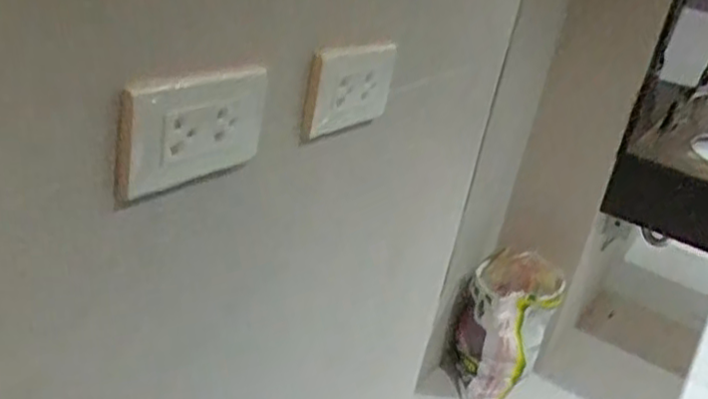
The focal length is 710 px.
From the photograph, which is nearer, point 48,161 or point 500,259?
point 48,161

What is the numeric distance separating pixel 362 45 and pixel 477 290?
1.685 m

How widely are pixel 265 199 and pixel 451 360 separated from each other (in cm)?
181.4

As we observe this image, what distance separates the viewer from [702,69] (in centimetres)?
220.9

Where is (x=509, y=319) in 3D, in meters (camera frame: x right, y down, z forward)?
(0.448, 0.347, 2.060)

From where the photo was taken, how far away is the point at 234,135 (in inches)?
19.53

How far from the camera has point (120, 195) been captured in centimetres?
42.1

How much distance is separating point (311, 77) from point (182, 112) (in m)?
0.140

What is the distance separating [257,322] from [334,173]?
0.149 meters

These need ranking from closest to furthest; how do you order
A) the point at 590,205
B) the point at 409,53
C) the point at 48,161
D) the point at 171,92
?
the point at 48,161 → the point at 171,92 → the point at 409,53 → the point at 590,205

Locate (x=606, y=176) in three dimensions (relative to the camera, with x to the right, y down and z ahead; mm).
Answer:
(743, -69, 2097)

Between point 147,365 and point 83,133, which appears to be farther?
point 147,365

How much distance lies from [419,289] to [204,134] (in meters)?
0.567

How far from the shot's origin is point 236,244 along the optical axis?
0.558 metres

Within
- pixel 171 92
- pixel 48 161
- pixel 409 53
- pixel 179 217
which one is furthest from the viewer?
pixel 409 53

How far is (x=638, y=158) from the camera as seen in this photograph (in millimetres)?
2134

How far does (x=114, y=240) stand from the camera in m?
0.439

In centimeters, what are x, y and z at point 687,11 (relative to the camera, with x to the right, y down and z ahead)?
(98.9, -55.8, 211.6)

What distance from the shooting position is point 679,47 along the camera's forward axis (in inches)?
83.38

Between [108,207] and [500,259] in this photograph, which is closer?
[108,207]

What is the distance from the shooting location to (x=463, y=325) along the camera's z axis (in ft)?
7.432

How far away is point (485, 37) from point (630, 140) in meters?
1.440

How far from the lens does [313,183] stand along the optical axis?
0.619 meters
